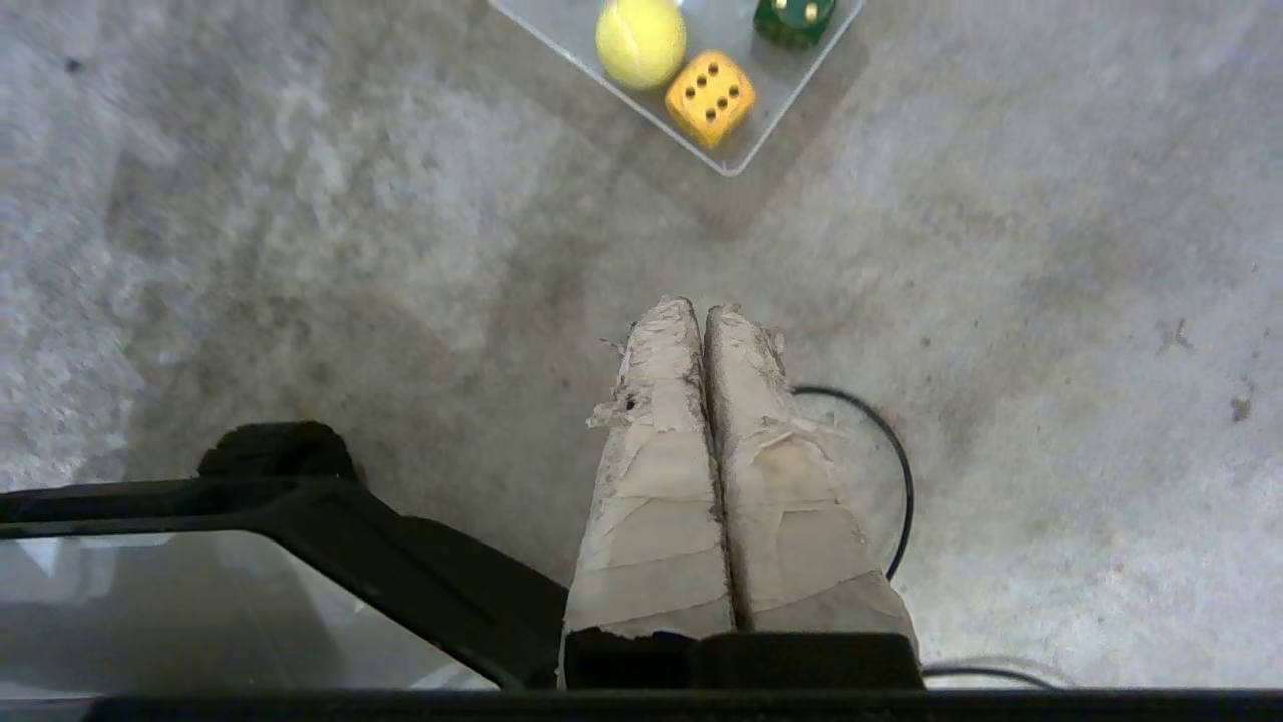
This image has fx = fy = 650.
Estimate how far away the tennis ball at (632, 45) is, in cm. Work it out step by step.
Actual span ≈ 6.1 cm
Edge pixels: (597, 45), (685, 45)
Span in the image = 685 - 597 = 88 px
Depth = focal length * actual span / span in the image = 650 * 6.1 / 88 = 45.1 cm
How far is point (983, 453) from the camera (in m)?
0.534
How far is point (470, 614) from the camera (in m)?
0.372
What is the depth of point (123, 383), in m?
0.574
